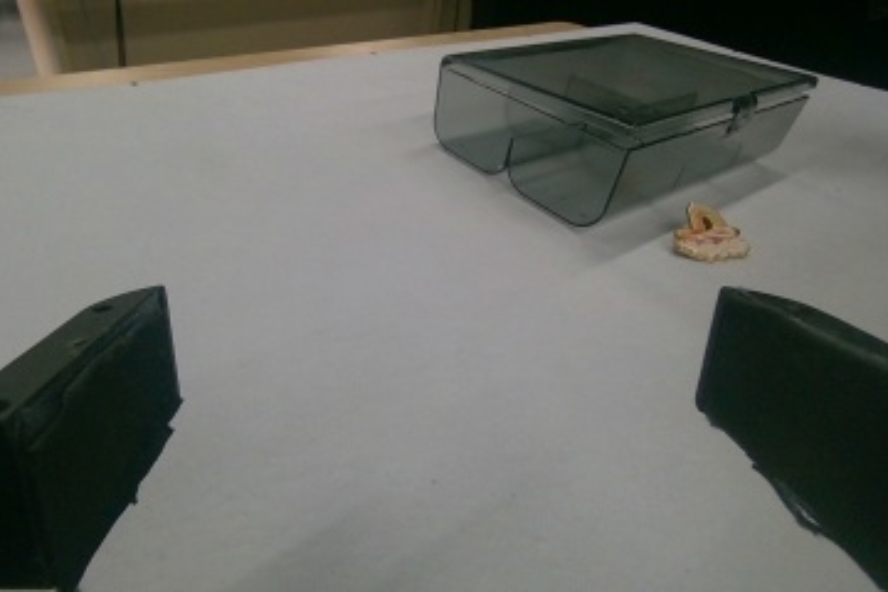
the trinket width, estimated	2.8 centimeters
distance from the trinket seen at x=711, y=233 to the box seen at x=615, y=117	7.8 centimeters
